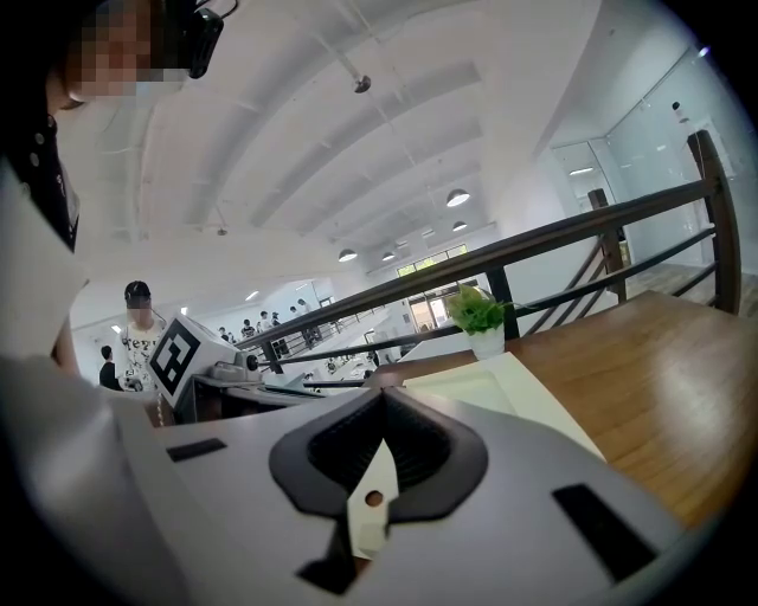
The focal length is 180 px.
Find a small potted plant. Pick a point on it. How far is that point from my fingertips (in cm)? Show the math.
Where the fingertips would meet: at (370, 386), depth ≈ 10.7 cm
Small potted plant: at (480, 321), depth ≈ 38.9 cm
Forward = object depth − fingertip depth = 38.9 − 10.7 = 28.2 cm
Right of the fingertips ≈ 23.7 cm
Down from the fingertips ≈ -0.8 cm
Distance = √(forward² + right² + down²) = √(28.2² + 23.7² + (-0.8)²) = 36.8 cm
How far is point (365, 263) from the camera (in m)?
6.137
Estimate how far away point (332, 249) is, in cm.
547.1
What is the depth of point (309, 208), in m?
3.935
